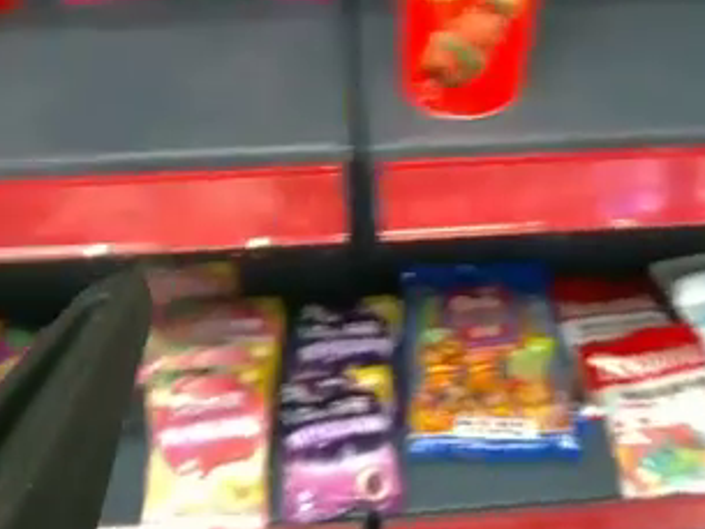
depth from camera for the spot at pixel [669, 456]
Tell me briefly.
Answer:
In camera coordinates, the spot at pixel [669, 456] has a depth of 68.9 centimetres.
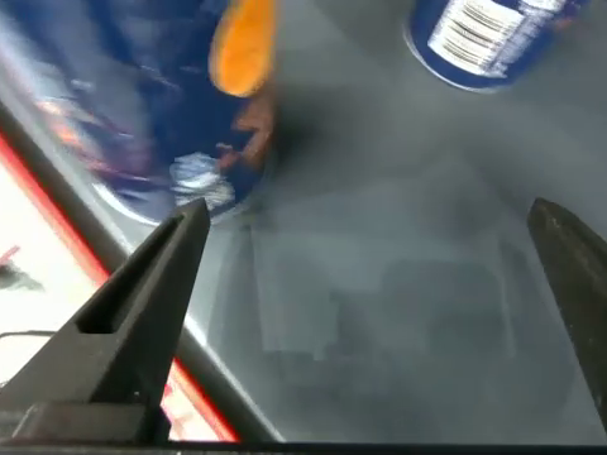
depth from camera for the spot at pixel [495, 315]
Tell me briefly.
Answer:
In camera coordinates, the spot at pixel [495, 315] has a depth of 15.7 centimetres.
